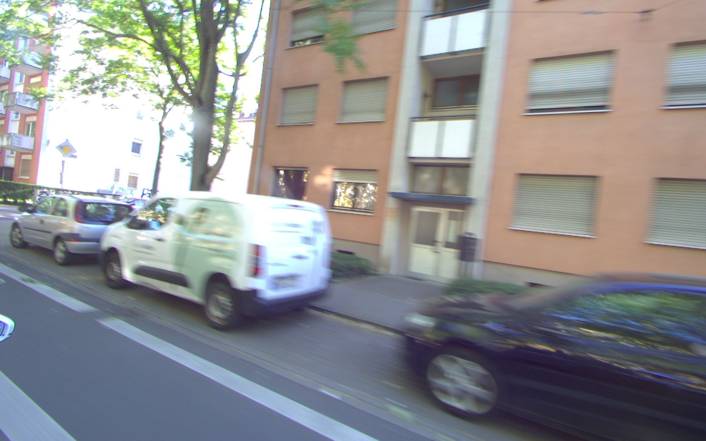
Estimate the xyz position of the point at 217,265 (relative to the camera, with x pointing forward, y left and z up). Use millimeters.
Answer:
(4819, 1815, -453)

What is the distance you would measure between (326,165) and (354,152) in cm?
118

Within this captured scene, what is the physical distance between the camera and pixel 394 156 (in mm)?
10951

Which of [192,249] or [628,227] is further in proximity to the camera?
[628,227]

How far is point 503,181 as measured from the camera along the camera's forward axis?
9.55 meters

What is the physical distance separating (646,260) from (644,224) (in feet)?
2.54

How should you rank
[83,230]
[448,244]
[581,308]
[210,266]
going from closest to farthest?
1. [581,308]
2. [210,266]
3. [83,230]
4. [448,244]

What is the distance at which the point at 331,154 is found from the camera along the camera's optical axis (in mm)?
12447

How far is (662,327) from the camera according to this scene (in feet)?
12.2

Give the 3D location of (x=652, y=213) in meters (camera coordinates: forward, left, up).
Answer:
(8.08, -6.64, 0.37)

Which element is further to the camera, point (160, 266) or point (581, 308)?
point (160, 266)

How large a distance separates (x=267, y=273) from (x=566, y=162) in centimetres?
782

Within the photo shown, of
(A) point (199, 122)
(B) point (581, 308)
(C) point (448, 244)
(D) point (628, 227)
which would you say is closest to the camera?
(B) point (581, 308)

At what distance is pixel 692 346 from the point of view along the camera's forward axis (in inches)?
97.1

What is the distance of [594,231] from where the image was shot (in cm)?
850

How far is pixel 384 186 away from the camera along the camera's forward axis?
37.3 feet

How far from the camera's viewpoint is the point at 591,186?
28.6 ft

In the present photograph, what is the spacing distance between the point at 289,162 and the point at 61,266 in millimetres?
7635

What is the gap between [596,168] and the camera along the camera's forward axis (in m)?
8.52

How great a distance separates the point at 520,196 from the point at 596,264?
7.65ft

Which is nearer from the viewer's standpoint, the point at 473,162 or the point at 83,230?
the point at 83,230

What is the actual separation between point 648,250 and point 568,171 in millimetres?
2350

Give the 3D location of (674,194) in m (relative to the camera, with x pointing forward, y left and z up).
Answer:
(7.91, -6.97, 0.75)
